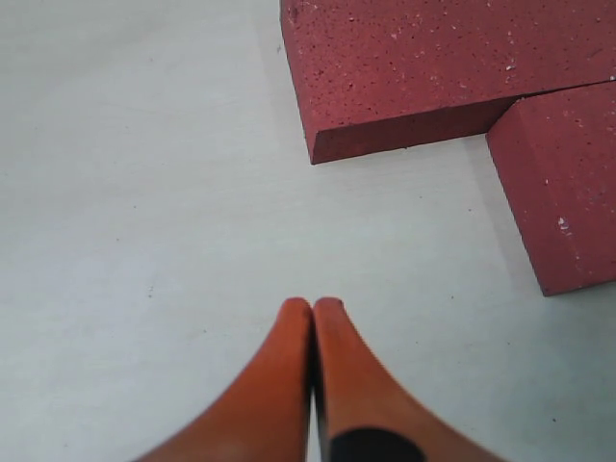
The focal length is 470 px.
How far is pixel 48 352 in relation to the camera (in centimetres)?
28.6

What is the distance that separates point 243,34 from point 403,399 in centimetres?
34.4

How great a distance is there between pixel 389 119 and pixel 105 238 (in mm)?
198

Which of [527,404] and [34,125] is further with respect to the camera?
[34,125]

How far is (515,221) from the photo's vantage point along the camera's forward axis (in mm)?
328

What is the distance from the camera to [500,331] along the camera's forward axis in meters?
0.304

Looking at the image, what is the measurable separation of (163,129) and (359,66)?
144 mm

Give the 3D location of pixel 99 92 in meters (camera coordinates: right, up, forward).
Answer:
(-0.150, 0.084, 0.345)

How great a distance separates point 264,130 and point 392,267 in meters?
0.132

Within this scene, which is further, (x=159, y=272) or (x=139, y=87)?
(x=139, y=87)

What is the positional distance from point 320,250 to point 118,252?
0.131 meters

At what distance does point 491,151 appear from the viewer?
1.131ft

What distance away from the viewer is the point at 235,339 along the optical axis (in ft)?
0.965

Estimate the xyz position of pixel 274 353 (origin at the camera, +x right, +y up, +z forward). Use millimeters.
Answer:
(-6, -27, 88)

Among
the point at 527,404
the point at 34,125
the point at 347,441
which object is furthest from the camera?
the point at 34,125

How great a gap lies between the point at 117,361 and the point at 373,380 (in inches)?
9.85

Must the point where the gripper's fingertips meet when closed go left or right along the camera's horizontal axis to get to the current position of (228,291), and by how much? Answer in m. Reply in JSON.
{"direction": "left", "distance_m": 0.052}

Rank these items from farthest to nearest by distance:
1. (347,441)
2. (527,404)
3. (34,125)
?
(34,125), (527,404), (347,441)

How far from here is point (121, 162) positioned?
32.9 cm

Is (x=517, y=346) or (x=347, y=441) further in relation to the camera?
(x=517, y=346)

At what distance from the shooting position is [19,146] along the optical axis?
0.328 meters

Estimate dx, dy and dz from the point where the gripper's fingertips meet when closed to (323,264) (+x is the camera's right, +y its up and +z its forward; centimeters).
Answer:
(1.0, -0.4, 19.3)

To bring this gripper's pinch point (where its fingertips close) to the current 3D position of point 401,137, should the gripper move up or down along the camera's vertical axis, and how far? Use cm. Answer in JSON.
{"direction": "up", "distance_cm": 8.1}

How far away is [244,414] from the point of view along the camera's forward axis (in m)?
0.069

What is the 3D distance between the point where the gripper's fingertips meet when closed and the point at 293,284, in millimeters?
189

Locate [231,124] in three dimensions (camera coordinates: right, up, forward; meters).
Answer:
(-0.054, 0.061, 0.343)

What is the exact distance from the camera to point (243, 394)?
0.247 ft
